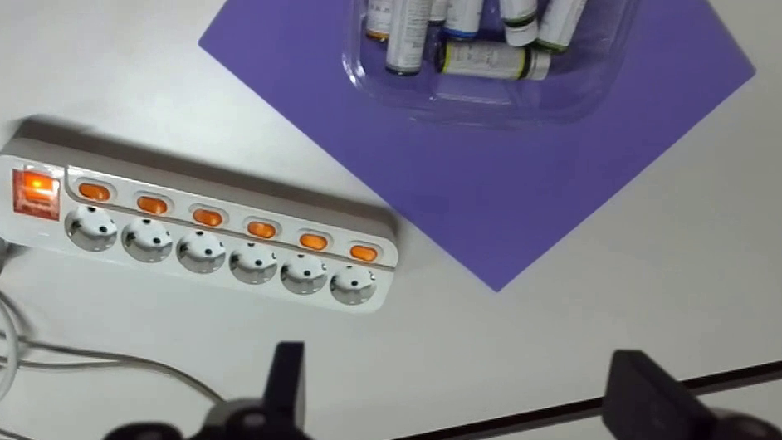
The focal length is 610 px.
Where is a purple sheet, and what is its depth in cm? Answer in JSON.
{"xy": [491, 207], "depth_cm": 51.4}
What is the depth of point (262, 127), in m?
0.47
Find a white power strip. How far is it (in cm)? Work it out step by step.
Pixel: (243, 242)
Opposite edges: (178, 277), (200, 179)
Size in the image = √((200 - 178)² + (277 - 179)²) = 100 px
True size ≈ 8.2 cm
Distance from the camera = focal length · true size / size in the image = 610 · 8.2 / 100 = 50.0 cm
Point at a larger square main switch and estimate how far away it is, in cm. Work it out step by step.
Pixel: (37, 191)
Opposite edges: (13, 194), (59, 195)
Size in the image = √((59 - 13)² + (195 - 194)²) = 46 px
True size ≈ 3.3 cm
Distance from the camera = focal length · true size / size in the image = 610 · 3.3 / 46 = 43.8 cm
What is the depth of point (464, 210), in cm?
51.4
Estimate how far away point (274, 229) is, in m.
0.48
